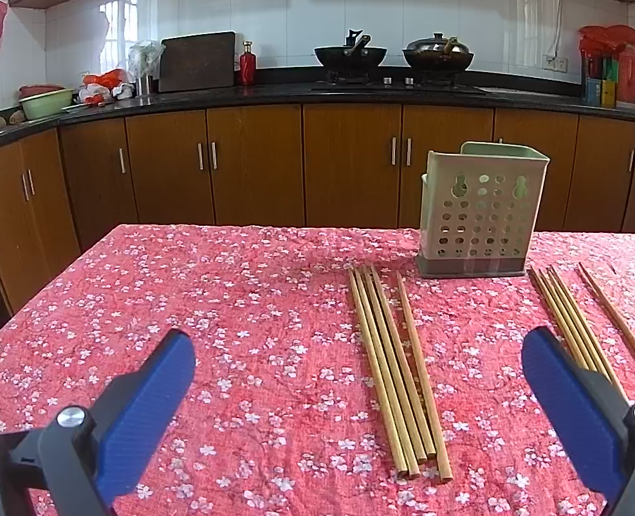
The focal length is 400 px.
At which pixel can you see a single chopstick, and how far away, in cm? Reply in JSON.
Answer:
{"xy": [629, 340], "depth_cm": 29.4}

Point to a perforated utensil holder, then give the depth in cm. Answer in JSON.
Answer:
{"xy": [480, 215], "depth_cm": 39.8}

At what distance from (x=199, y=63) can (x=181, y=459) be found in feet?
6.597

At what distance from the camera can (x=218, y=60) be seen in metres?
1.807

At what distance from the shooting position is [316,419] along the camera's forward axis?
266 millimetres

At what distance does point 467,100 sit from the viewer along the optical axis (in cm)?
136.6

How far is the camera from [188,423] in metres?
0.260

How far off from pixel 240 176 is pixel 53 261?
0.968 meters

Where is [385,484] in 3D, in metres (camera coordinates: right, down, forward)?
(0.037, 0.141, 0.212)

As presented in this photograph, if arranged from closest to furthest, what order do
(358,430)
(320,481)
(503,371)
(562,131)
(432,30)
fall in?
1. (320,481)
2. (358,430)
3. (503,371)
4. (562,131)
5. (432,30)

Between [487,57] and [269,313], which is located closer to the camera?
[269,313]

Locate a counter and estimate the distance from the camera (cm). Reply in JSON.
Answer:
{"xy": [298, 93], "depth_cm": 144.0}

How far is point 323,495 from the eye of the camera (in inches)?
8.22

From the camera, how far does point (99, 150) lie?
1.522m

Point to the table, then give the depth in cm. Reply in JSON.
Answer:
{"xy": [233, 319], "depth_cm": 37.9}

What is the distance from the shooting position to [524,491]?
0.625 feet

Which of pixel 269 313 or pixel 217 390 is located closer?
pixel 217 390

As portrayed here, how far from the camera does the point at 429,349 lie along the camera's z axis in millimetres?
329

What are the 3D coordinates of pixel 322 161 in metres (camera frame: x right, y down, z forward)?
(0.015, -0.376, 1.512)

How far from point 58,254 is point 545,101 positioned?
7.477 ft

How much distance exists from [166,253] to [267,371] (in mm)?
267
